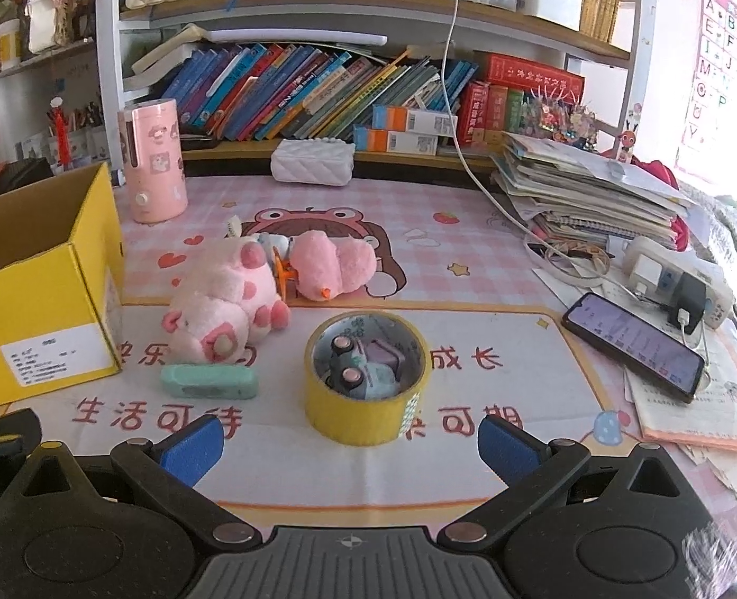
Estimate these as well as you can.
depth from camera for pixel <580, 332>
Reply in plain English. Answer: From the viewpoint of this photo, pixel <580, 332> is 342 mm away.
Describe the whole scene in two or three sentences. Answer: A desk with a pink and white patterned cover holds pink plush toys, a yellow roll of tape, a green object, a yellow cardboard box and a phone. Behind it is a shelf full of books, with a stack of papers to the right. Two black gripper fingers with blue pads reach in from the bottom of the view.
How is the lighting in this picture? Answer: The scene is lit well enough to see clearly, with a very bright, washed-out area at the upper right.
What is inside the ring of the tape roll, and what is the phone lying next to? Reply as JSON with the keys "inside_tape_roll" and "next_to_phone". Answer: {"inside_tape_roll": "small objects, including dark ones with pale pink round ends", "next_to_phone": "a white power strip with chargers plugged in"}
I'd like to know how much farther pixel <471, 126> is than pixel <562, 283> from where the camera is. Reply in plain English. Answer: The offset in depth of pixel <471, 126> relative to pixel <562, 283> is 245 mm.
